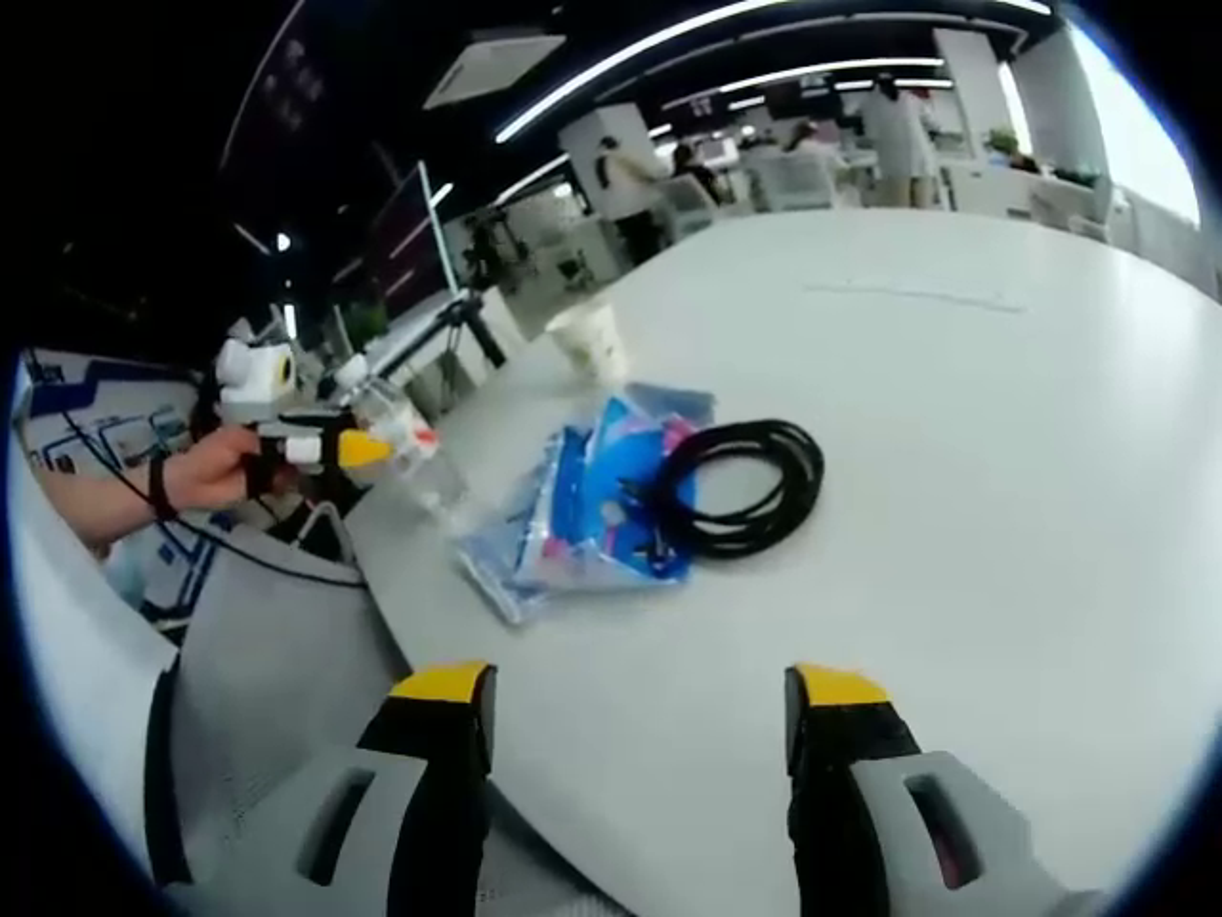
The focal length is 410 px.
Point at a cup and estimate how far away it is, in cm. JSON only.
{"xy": [583, 329], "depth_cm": 38.4}
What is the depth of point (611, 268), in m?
3.635
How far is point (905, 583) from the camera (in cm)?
15.8
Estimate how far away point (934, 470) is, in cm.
19.3
